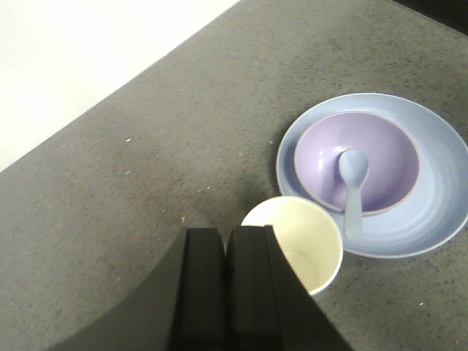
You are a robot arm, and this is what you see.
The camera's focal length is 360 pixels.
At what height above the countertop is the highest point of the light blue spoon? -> It reaches 7.2 centimetres.
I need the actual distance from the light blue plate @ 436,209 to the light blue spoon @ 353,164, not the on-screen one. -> Estimated: 10.2 centimetres.
